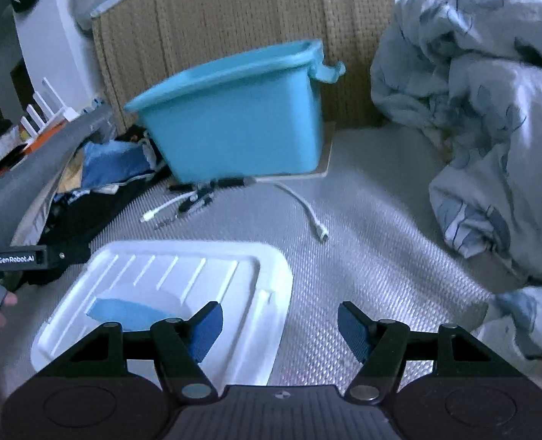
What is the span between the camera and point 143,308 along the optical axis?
0.22 m

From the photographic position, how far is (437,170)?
0.899ft

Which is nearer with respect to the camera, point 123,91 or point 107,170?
point 107,170

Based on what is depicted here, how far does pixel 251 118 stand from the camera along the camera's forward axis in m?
0.31

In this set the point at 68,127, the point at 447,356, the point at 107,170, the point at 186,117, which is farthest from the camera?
the point at 68,127

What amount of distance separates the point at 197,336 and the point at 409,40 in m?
0.39

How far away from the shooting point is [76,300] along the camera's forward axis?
0.830 feet

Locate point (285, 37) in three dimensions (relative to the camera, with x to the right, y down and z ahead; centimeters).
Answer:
(2.4, -34.0, 44.6)

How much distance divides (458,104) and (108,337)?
1.155 ft

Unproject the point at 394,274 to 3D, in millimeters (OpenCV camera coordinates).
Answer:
(97, 42, 205)

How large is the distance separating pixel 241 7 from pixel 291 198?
1.326ft

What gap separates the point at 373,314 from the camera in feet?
0.60

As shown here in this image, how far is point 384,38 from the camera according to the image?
1.060 ft

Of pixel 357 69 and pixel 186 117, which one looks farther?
pixel 357 69

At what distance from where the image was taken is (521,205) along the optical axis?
16.1 centimetres

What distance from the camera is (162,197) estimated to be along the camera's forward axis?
16.44 inches

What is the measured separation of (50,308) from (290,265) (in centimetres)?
31.7

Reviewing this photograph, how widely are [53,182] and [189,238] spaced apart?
334 millimetres

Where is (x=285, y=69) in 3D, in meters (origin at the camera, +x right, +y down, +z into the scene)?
(0.014, -0.155, 0.260)

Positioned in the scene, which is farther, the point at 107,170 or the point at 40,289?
the point at 107,170

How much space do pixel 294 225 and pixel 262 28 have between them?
402 mm

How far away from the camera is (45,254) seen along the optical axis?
16.4 cm

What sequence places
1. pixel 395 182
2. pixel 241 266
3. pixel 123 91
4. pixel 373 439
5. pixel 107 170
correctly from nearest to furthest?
pixel 373 439, pixel 241 266, pixel 395 182, pixel 107 170, pixel 123 91
